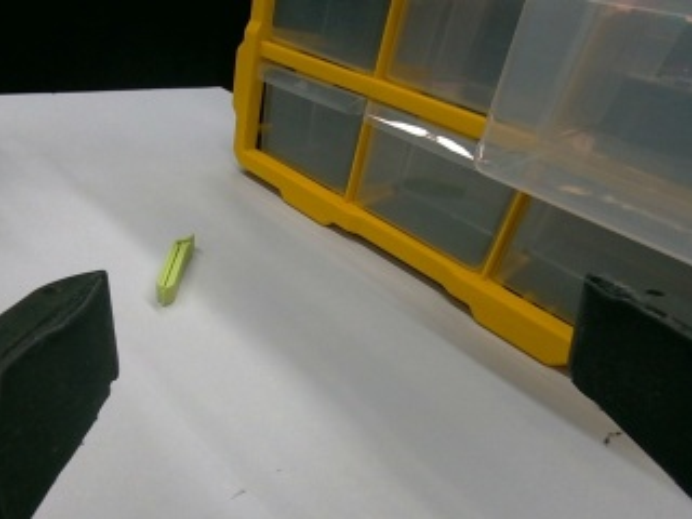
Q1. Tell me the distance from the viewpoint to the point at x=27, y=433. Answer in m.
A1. 0.058 m

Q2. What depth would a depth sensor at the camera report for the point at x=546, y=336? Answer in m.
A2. 0.291 m

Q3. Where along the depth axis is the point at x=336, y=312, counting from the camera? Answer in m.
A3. 0.295 m

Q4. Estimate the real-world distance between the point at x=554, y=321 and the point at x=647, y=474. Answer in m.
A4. 0.087 m

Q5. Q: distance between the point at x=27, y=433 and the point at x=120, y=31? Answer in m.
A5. 0.646 m

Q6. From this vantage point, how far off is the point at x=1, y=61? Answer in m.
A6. 0.499 m

